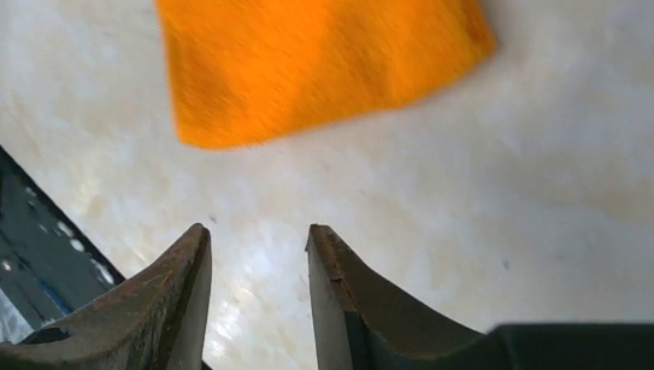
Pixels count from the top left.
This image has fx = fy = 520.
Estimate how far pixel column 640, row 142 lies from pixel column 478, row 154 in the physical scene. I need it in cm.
I get 4.5 centimeters.
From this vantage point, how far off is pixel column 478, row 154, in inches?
The camera is 7.1 inches from pixel column 478, row 154.
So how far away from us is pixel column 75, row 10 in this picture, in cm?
Close to 28.0 centimeters.
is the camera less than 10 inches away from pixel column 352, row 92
Yes
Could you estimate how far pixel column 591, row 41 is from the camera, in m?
It's about 0.154 meters away.
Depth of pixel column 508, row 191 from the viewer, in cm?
Its depth is about 17.7 centimeters.
